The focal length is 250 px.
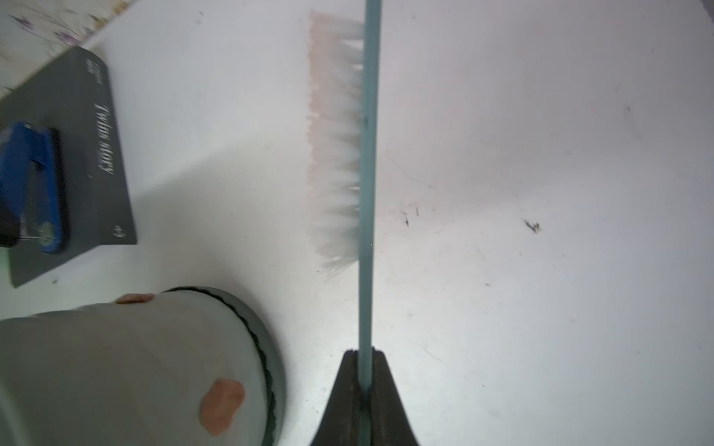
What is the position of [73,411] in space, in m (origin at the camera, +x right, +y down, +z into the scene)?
(-0.141, 0.087, 0.124)

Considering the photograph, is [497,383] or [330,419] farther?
[497,383]

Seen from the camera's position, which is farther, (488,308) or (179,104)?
(179,104)

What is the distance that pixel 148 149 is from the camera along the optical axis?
341 millimetres

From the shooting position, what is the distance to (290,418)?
26.2 cm

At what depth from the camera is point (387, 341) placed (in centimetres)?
24.3

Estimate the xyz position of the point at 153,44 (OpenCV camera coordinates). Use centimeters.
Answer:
(-29.1, -23.6, 35.5)

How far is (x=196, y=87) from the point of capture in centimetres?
32.9

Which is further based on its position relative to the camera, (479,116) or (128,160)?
(128,160)

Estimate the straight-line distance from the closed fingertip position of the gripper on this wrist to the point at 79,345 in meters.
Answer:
0.17

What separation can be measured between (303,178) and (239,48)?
0.19m

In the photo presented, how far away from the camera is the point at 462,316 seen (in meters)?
0.23

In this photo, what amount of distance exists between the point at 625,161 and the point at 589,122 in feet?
0.13

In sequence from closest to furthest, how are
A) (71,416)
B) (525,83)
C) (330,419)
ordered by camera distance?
(330,419), (71,416), (525,83)

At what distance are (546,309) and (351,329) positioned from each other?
173mm

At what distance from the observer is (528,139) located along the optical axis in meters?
0.23

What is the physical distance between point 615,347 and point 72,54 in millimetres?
679

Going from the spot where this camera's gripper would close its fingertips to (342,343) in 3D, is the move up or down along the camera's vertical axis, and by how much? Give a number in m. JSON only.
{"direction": "down", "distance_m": 0.064}

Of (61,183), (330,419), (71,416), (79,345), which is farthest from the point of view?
(61,183)

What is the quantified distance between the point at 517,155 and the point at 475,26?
0.419 ft

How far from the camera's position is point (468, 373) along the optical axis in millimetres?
223

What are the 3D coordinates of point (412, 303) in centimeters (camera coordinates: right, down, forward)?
(5.2, 7.2, 23.9)

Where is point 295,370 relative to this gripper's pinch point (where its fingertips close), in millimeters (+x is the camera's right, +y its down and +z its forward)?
(-67, 96, 169)

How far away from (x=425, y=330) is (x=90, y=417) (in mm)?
227

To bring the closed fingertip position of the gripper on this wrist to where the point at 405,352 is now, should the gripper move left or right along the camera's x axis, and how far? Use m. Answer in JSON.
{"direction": "right", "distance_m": 0.045}

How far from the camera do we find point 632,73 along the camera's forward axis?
0.21 m

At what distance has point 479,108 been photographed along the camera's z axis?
0.782 ft
